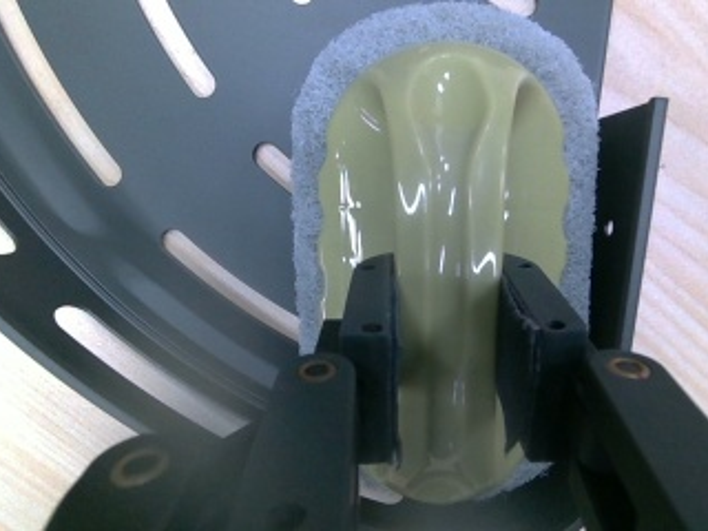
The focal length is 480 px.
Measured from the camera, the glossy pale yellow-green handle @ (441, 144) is 8.4 cm away.
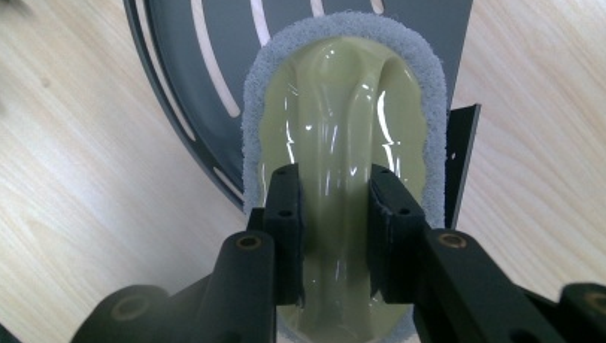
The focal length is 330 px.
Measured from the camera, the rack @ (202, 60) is 22.0 cm away.
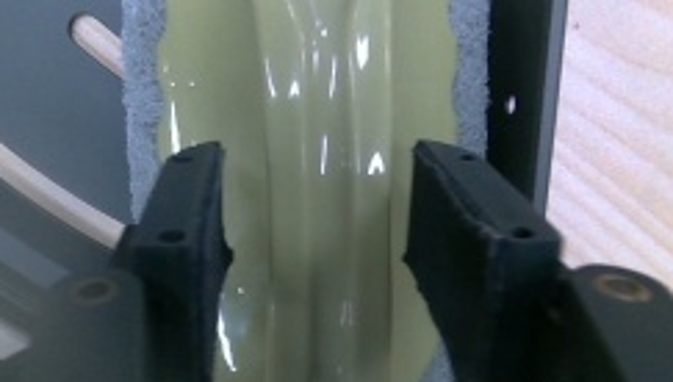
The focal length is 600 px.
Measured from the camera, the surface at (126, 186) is 15.1 cm away.
